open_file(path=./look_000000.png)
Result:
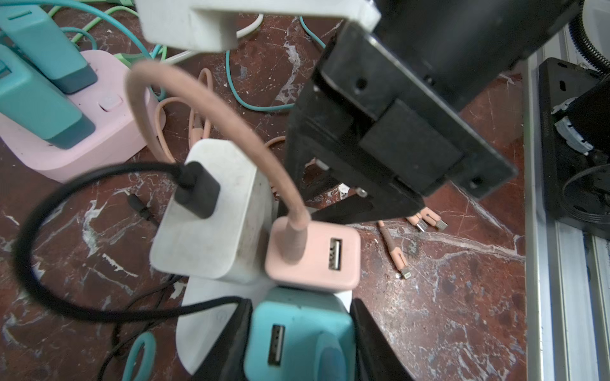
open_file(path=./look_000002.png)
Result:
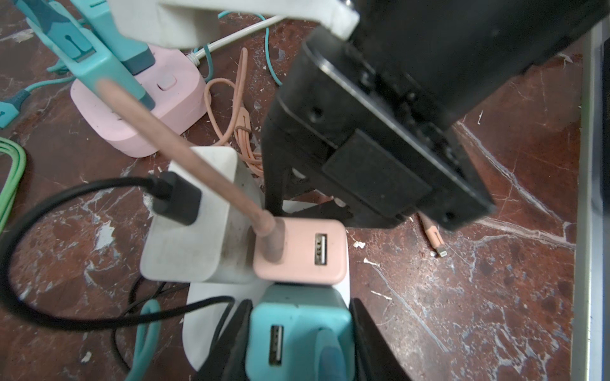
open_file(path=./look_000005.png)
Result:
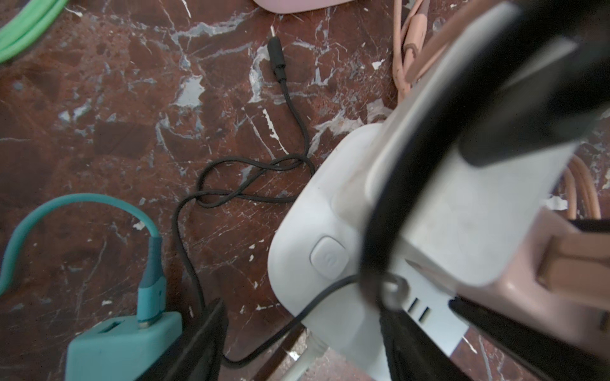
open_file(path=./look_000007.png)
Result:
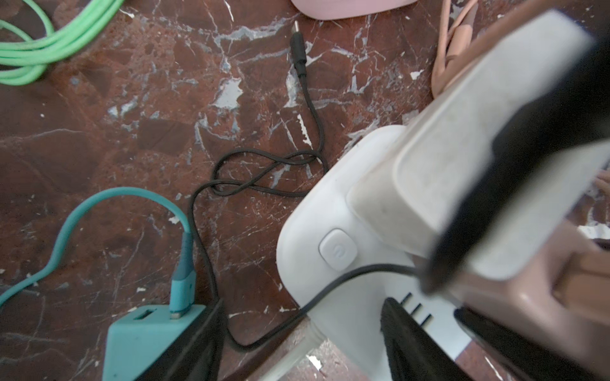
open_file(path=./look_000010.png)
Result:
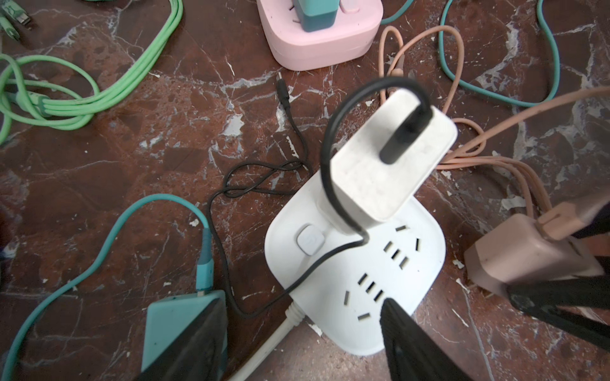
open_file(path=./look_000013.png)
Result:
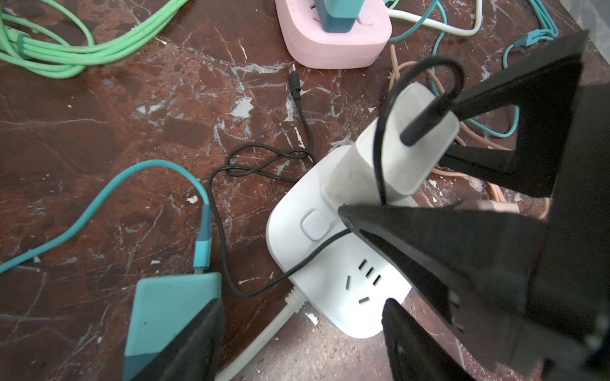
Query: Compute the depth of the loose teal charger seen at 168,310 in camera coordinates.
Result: 4.3 inches.
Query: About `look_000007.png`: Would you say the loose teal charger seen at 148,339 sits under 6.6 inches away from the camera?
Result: Yes.
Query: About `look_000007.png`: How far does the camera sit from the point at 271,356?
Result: 4.9 inches.
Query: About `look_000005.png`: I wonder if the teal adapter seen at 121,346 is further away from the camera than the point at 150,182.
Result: No.
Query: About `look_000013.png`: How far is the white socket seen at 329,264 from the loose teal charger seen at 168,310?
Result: 3.5 inches.
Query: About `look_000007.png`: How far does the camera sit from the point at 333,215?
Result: 3.8 inches.
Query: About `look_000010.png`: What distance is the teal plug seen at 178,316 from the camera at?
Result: 4.9 inches.
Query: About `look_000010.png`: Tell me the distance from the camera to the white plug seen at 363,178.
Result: 3.2 inches.
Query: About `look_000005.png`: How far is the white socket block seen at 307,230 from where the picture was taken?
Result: 3.8 inches.
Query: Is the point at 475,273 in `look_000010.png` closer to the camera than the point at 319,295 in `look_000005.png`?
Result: No.
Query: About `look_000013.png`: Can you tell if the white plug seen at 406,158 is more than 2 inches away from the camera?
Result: Yes.
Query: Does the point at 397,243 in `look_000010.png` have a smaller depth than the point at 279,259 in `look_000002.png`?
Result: No.
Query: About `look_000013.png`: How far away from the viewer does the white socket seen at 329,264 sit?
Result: 5.1 inches.
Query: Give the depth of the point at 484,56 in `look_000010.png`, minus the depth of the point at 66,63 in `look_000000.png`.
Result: 2.1 inches.
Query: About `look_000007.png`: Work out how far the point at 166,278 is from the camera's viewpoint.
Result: 4.9 inches.
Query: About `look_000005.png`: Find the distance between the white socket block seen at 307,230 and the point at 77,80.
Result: 6.2 inches.
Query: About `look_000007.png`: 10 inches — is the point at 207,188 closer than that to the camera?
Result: Yes.
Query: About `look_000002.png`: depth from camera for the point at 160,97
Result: 7.2 inches.
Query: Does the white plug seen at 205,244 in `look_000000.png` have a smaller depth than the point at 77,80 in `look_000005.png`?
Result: Yes.
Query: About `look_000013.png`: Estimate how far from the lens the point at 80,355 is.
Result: 4.6 inches.
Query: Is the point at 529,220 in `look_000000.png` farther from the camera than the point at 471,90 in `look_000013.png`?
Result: Yes.
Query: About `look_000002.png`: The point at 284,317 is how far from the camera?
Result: 2.9 inches.
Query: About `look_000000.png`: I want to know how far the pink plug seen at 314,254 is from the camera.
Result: 3.6 inches.
